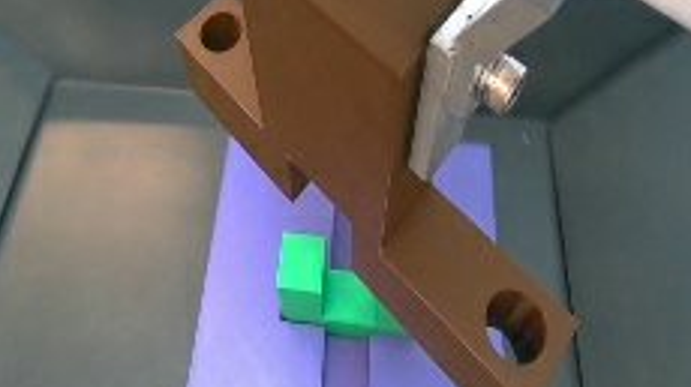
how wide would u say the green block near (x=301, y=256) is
I'd estimate 3.0 centimetres.
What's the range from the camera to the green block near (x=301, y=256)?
Depth: 31.8 centimetres.
